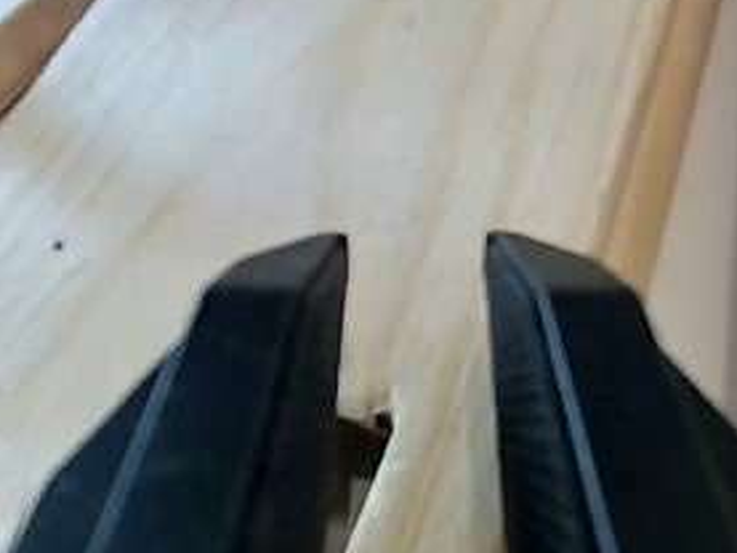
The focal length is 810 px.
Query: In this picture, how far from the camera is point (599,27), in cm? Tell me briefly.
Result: Relative to the camera, point (599,27) sits at a depth of 12.2 centimeters.
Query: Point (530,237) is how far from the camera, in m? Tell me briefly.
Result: From the viewpoint of this photo, point (530,237) is 0.106 meters away.
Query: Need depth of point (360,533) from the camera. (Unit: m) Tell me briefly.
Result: The z-distance from the camera to point (360,533) is 0.094 meters.
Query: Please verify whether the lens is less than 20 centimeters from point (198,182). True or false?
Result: true
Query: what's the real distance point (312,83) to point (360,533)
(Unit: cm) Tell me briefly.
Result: The distance from point (312,83) to point (360,533) is 8.0 centimeters.
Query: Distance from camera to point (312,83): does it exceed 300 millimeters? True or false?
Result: false
